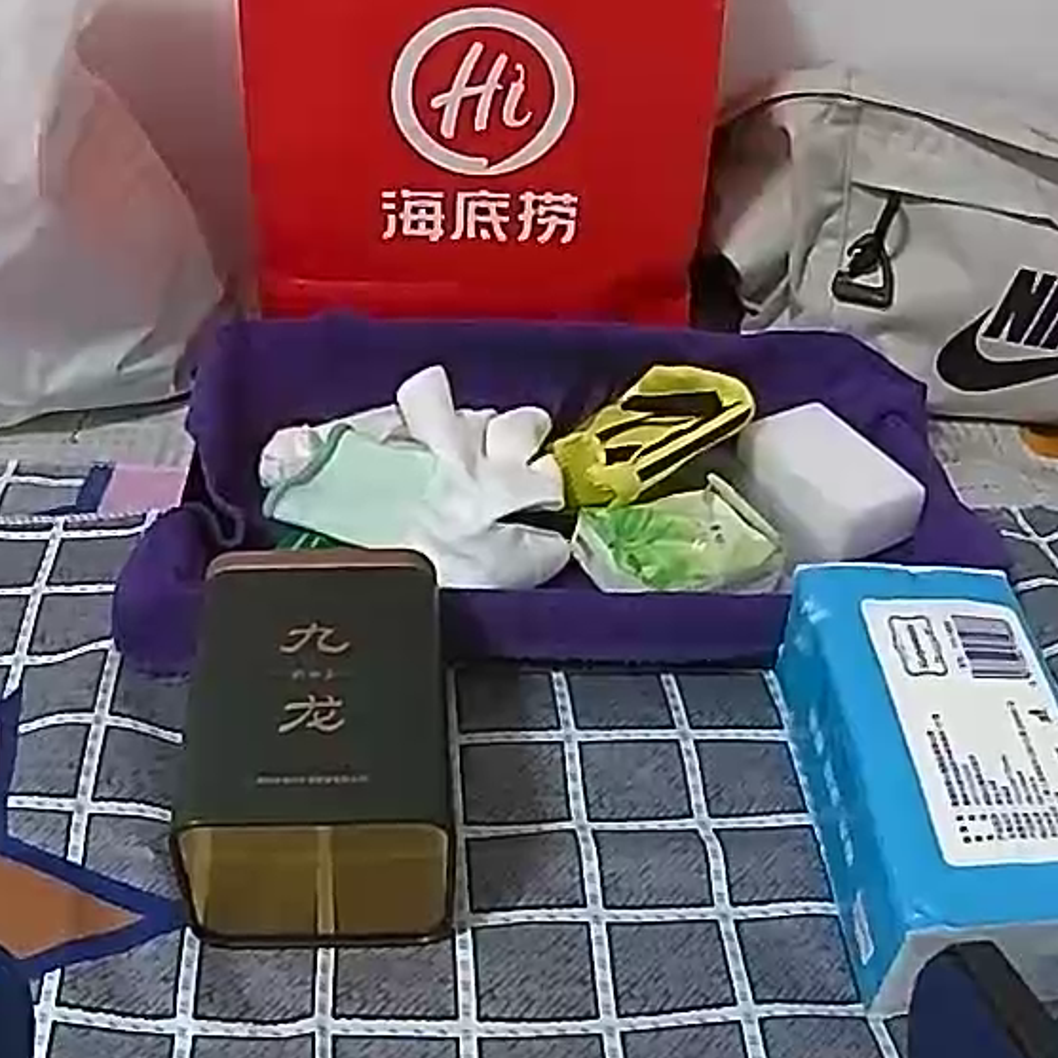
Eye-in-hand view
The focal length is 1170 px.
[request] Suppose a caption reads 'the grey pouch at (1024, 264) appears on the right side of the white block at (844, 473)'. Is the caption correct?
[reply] Yes
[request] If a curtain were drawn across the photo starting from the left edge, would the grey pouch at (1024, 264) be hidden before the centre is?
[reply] No
